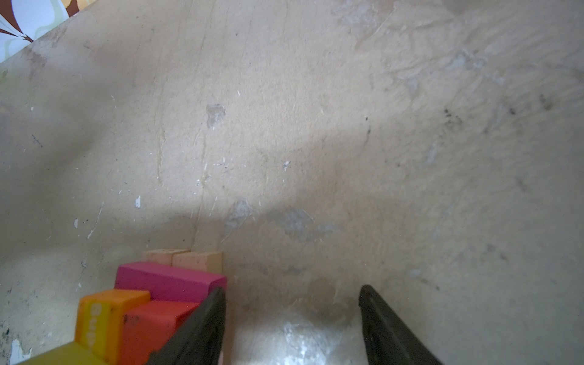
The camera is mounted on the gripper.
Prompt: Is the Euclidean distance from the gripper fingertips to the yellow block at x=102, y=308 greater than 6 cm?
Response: yes

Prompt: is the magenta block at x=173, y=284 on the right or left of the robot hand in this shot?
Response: left

